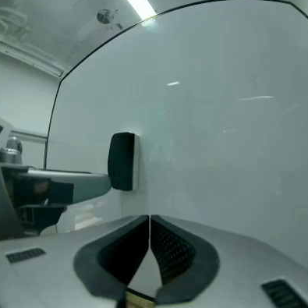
Can I get the width of the eraser @ [123, 162]? Answer in a sentence.
Answer:
The eraser @ [123, 162] is roughly 2.4 inches across.
Tell me how far it is between the eraser @ [123, 162] and the board @ [231, 115]. Answer in a sentence.
Answer:
A string stretched from the eraser @ [123, 162] to the board @ [231, 115] would measure 7.9 inches.
How much does the eraser @ [123, 162] measure along its longest side? Answer in a sentence.
Answer:
In real life, the eraser @ [123, 162] is about 4.2 inches long.
